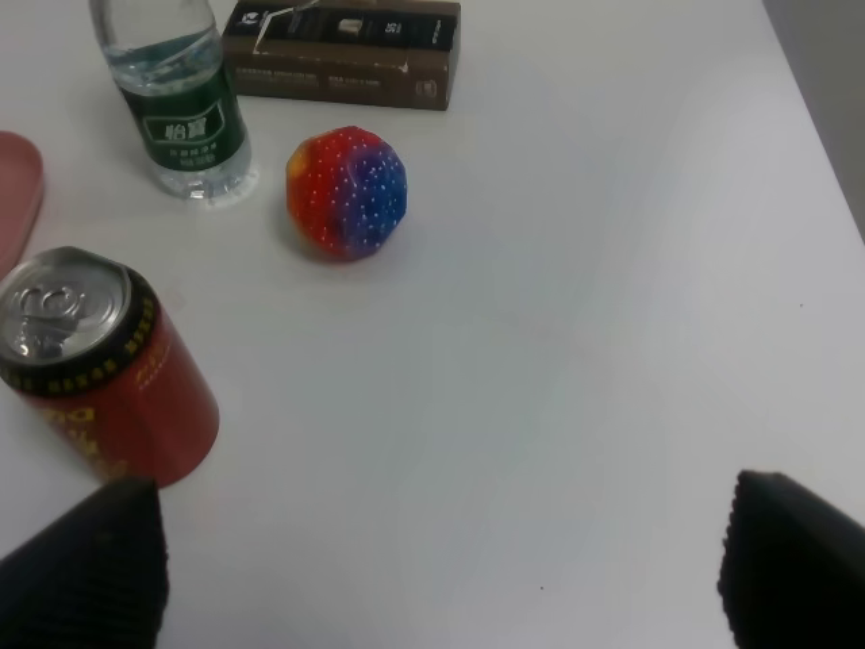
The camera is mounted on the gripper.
- Estimate the camera's range to the bottle located at (175,93). Measure in cm. Answer in JSON.
- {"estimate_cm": 43.3}
- Would the gripper have to move left or right to meet the bottle located at (175,93)? Answer in JSON.
- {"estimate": "left"}
- the depth at the ball located at (346,192) in cm? Answer in JSON.
- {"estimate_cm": 42.1}
- The ball located at (346,192) sideways from the fingers: how far in cm? Answer in JSON. Count left as positive.
- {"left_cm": 4.6}
